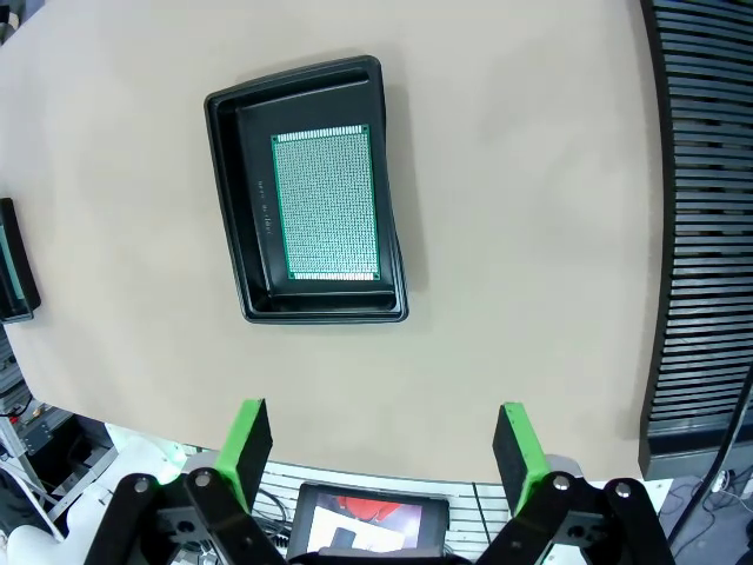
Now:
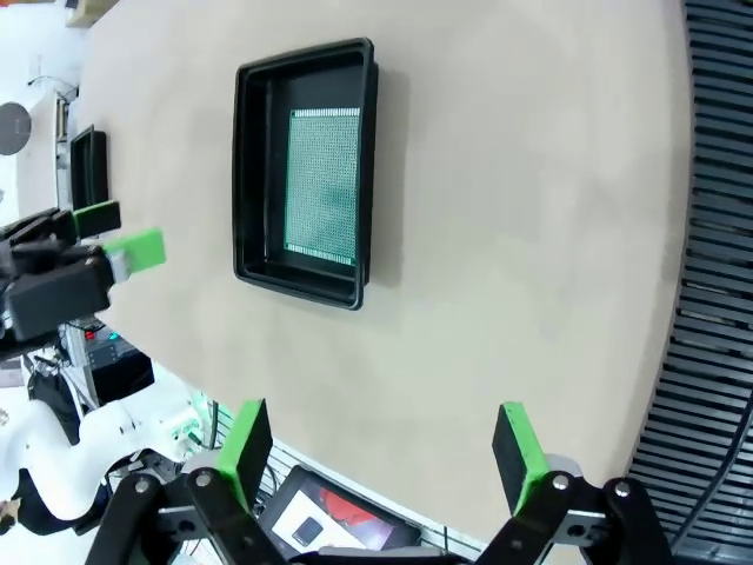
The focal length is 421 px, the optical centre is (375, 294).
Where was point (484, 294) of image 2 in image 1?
[513, 276]
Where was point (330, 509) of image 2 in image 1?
[354, 512]
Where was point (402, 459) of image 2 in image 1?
[455, 439]
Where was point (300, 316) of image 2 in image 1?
[321, 340]
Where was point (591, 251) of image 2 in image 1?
[597, 222]
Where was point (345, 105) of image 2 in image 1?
[344, 124]
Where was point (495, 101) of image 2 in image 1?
[500, 108]
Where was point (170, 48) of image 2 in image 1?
[84, 88]
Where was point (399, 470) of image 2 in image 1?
[453, 450]
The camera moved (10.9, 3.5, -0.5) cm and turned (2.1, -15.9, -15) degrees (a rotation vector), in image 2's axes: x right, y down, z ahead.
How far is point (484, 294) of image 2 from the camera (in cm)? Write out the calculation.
Match in image 1: (513, 276)
Lens distortion: small
Without the rotation = (513, 276) rotated by (-2.1, 15.9, 15) degrees = (656, 348)
Disparity in x = 656 - 484 = 172 px
Pixels from centre = 656 - 375 = 281 px
Depth = (focal length * move right - pixels from centre * move ahead) / disparity = (421 * 10.9 - 281 * (-0.5)) / 172 = (4588.9 - (-140.5)) / 172 = 4729.4 / 172 = 27.5 cm
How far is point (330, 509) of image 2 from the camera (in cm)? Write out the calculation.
Match in image 1: (354, 512)
Lens distortion: too large to triangulate
Depth by eye ~ 58.7 cm
